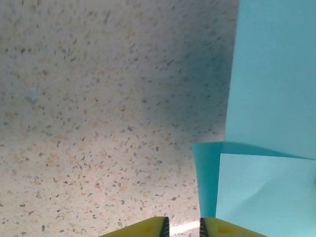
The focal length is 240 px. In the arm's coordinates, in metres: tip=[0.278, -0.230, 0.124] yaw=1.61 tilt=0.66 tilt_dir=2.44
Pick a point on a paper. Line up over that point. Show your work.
Paper: pixel (296, 88)
Where the gripper would land: (122, 183)
Offset right in the image ≈ 0.064 m
Offset up in the image ≈ 0.063 m
Image right, in the arm's axes = (cos(yaw), sin(yaw)) = (cos(1.61), sin(1.61)) = (-0.039, 0.999)
Image up, in the arm's axes = (-sin(yaw), cos(yaw)) = (-0.999, -0.039)
Move = offset right × image right + offset up × image up = 0.064 × (-0.039, 0.999) + 0.063 × (-0.999, -0.039) = (-0.065, 0.061) m
Target = tip + move = (0.278, -0.230) + (-0.065, 0.061) = (0.213, -0.169) m
Length of the move = √((-0.065)² + 0.061²) = 0.089 m
Already lined up (within 0.02 m)? 0.089 ≥ 0.02, so no
